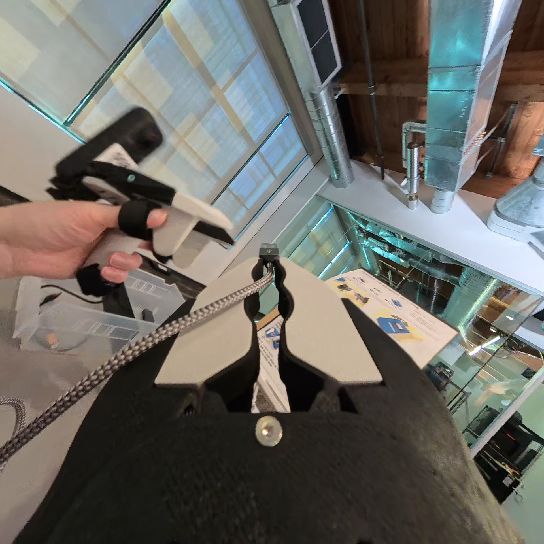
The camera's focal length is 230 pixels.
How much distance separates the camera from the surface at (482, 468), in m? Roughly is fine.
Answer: 3.5 metres
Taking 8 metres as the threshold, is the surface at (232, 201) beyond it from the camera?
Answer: no
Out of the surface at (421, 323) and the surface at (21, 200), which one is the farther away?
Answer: the surface at (21, 200)
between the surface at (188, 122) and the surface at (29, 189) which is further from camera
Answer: the surface at (188, 122)
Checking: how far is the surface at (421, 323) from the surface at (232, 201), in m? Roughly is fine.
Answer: 3.2 metres
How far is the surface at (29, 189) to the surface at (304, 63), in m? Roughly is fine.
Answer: 2.7 metres
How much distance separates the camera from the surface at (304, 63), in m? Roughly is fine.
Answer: 2.1 metres
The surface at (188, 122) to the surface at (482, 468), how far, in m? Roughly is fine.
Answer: 6.4 metres
